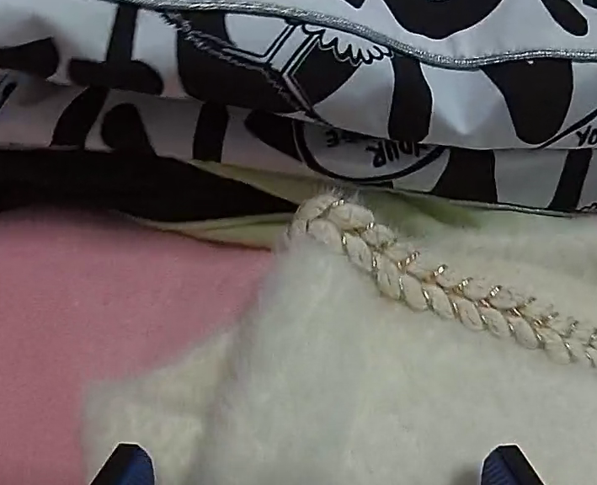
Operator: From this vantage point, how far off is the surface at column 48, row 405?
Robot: About 14.0 cm.
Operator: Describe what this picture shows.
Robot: A fluffy cream garment with braided trim that has gold thread lies by a pink surface, beneath black-and-white patterned material with silver piping.
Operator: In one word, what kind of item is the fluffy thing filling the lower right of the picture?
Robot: Garment
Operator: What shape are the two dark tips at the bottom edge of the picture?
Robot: They are angular, with slanted sides and narrow, flat tops.
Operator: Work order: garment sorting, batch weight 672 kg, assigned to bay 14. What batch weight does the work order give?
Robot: 672 kg
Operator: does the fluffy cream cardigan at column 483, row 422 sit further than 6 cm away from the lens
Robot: yes
